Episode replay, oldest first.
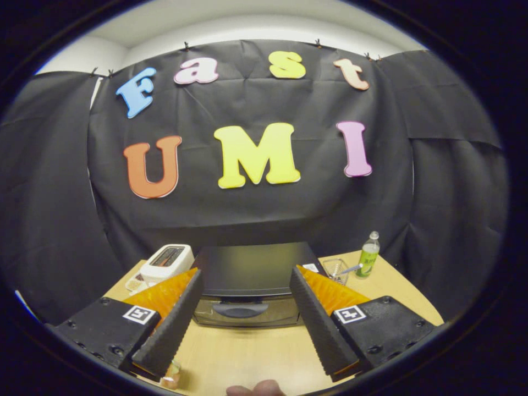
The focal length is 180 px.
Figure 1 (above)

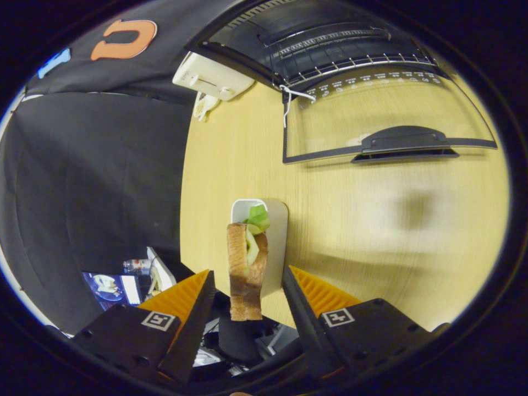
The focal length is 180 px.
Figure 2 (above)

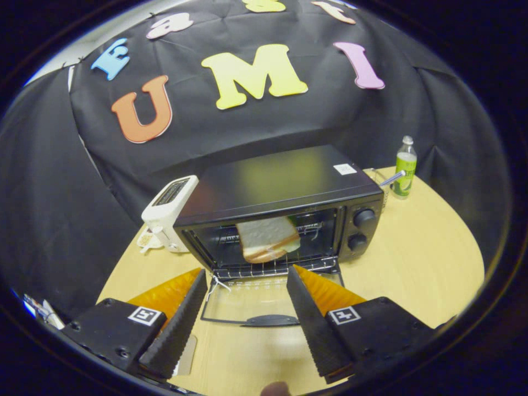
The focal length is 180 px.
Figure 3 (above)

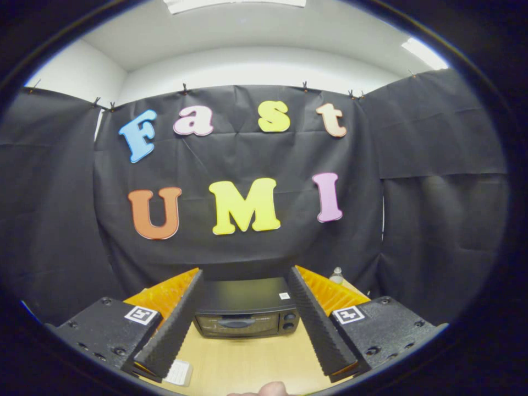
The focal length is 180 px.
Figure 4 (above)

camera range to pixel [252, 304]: 17.7 inches
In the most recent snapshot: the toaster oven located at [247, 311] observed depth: 16.4 inches
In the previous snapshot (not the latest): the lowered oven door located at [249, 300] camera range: 10.9 inches
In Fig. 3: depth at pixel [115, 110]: 19.8 inches
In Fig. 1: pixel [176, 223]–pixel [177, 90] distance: 30.3 inches
